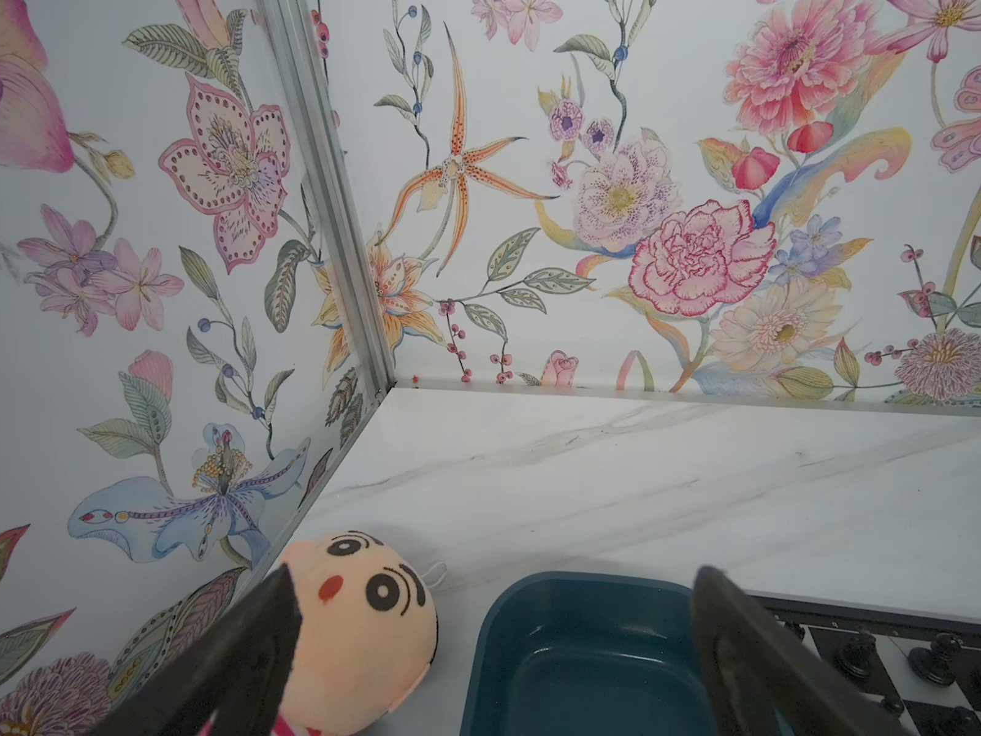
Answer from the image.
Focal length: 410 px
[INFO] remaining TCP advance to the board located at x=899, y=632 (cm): 10.5
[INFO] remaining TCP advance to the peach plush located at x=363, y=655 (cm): 8.4
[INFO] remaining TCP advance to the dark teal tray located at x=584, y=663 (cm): 10.8
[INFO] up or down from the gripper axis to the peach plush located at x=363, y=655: down
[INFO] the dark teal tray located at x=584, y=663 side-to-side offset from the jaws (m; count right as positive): 0.065
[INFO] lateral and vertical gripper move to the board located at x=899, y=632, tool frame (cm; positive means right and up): [27.3, -19.0]
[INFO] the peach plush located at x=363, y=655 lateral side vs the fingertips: left
